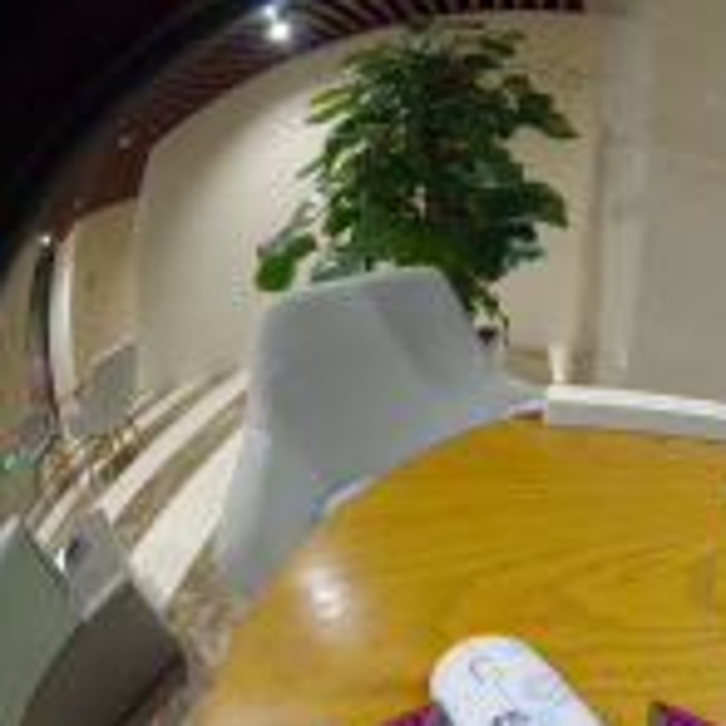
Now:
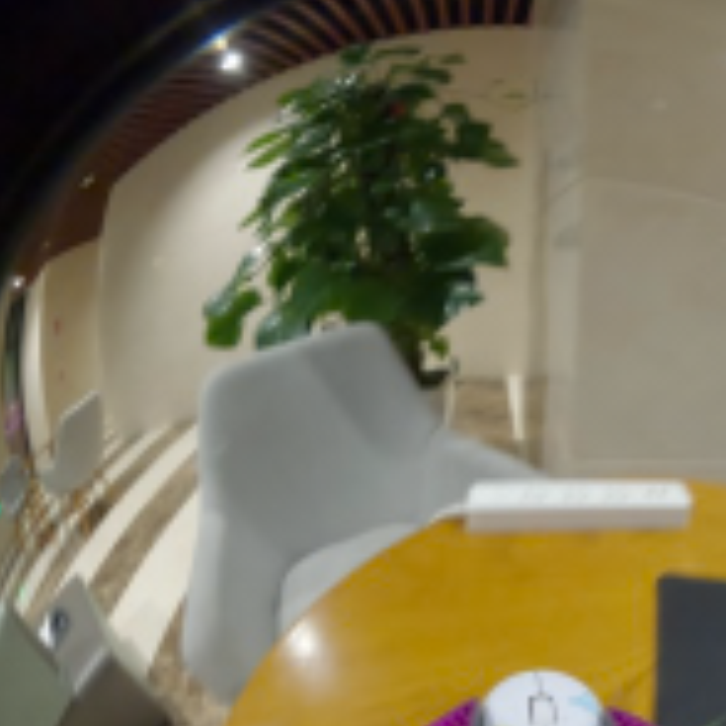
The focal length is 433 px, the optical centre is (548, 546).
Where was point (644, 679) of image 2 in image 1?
[724, 553]
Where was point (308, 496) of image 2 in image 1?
[358, 424]
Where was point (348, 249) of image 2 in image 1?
[407, 202]
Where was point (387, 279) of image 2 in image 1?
[446, 231]
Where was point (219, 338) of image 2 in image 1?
[269, 282]
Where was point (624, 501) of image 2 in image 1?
[694, 410]
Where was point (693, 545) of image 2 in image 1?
out of view
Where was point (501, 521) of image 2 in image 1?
[575, 417]
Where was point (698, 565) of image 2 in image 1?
out of view
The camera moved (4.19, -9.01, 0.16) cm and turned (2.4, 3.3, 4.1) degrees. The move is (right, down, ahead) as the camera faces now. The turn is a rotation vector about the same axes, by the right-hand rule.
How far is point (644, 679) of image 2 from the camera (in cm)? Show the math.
Match in image 1: (724, 553)
Lens distortion: too large to triangulate
Depth ≈ 30.8 cm
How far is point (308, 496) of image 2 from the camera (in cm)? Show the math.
Match in image 1: (358, 424)
Lens distortion: too large to triangulate
Depth ≈ 84.3 cm
